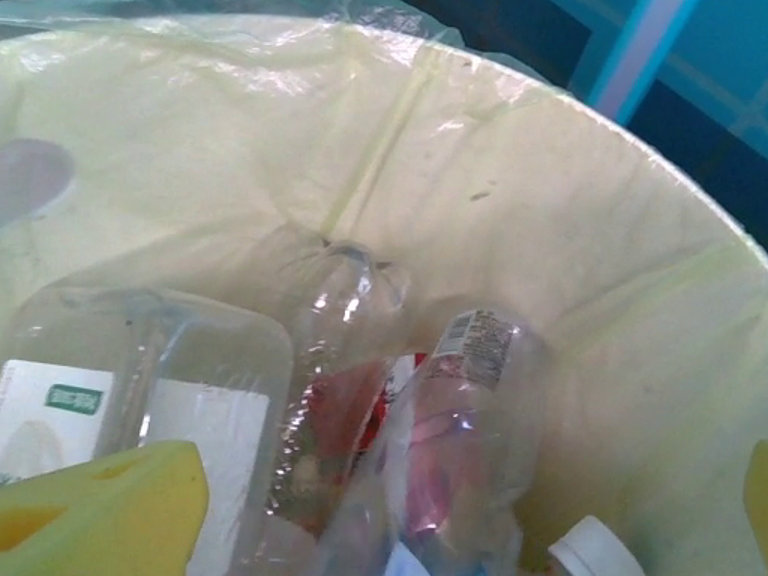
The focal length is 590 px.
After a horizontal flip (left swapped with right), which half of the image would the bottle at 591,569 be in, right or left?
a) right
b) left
b
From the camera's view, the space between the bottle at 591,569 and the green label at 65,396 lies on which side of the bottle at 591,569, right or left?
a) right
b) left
b
